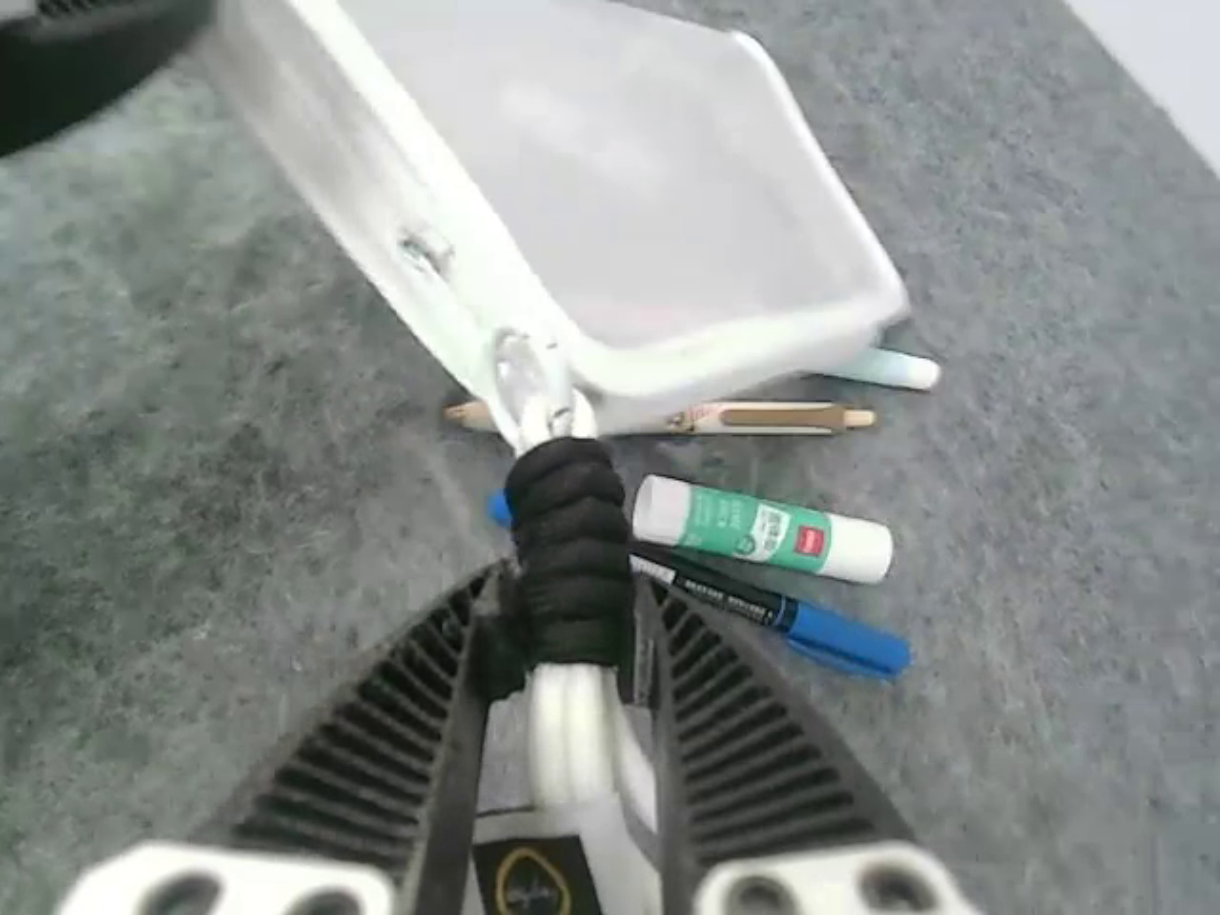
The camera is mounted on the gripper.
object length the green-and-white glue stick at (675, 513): 3.3 inches
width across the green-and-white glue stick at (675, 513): 0.8 inches
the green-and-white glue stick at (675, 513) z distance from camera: 10.3 inches
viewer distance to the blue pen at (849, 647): 10.7 inches
